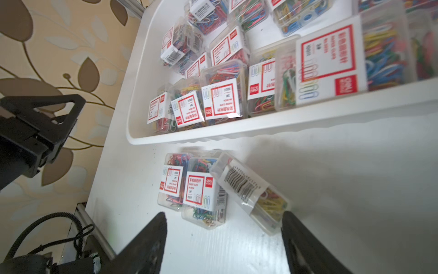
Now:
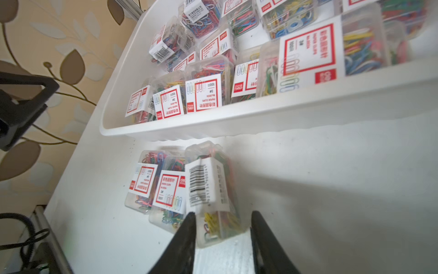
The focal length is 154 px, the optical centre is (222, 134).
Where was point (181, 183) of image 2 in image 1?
[207, 184]
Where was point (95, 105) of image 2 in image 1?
[113, 108]
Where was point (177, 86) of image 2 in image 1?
[194, 92]
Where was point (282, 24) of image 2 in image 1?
[295, 17]
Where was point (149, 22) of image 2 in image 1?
[156, 24]
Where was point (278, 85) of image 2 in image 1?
[297, 92]
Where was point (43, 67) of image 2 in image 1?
[63, 79]
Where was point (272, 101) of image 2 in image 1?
[292, 116]
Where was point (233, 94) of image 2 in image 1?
[249, 96]
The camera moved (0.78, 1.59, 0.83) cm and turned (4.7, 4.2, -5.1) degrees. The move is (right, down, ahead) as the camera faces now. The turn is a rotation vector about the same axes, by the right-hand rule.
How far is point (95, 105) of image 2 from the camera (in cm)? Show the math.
Same point in image 1: (113, 108)
Lens distortion: small
Corrected for the turn = (113, 108) rotated by (-4.7, -4.2, 5.1) degrees = (99, 109)
Shift in x = 99 - 95 = 4 px, too small to triangulate
Depth ~ 58.8 cm
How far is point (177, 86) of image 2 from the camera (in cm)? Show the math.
Same point in image 1: (194, 92)
Lens distortion: small
Corrected for the turn = (194, 92) rotated by (-4.7, -4.2, 5.1) degrees = (186, 102)
Shift in y = 102 - 86 = 16 px
Pixels from centre = 102 - 134 = -32 px
Depth = (focal length * move down - pixels from centre * move ahead) / shift = (154 * 1.59 - (-32) * 0.83) / 16 = (244.86 - (-26.56)) / 16 = 271.42 / 16 = 17.0 cm
